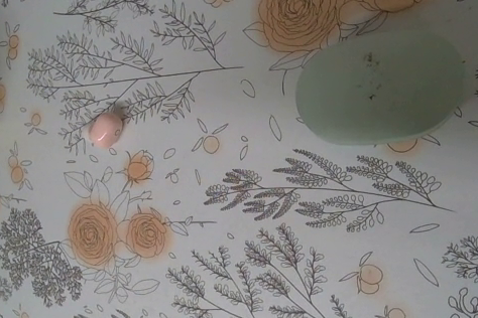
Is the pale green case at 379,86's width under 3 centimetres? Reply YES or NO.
NO
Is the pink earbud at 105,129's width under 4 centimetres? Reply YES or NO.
YES
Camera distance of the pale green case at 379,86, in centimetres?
~14.5 centimetres
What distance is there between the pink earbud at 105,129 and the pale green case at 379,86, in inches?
~5.6 inches
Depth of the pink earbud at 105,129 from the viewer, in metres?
~0.222 metres
